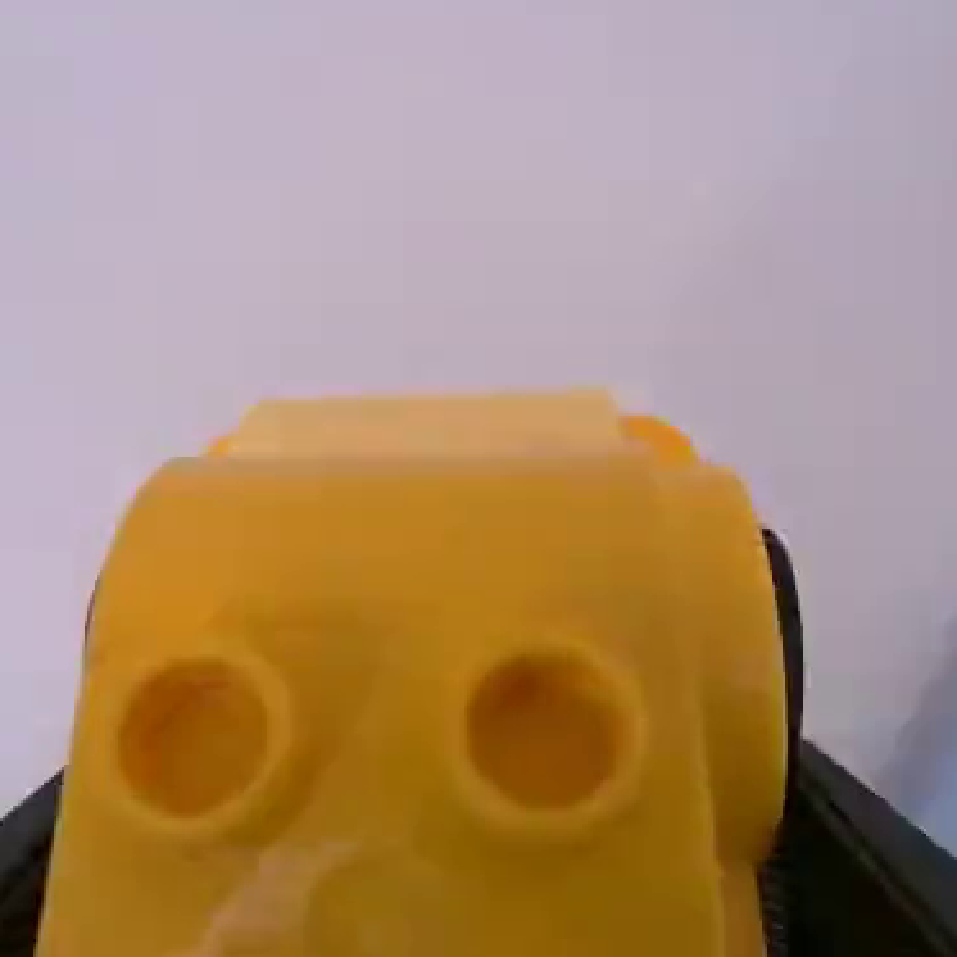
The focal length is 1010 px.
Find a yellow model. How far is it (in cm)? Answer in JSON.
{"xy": [429, 765], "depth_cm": 6.1}
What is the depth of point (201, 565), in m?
0.068
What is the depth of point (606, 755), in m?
0.062
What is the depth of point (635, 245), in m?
0.272
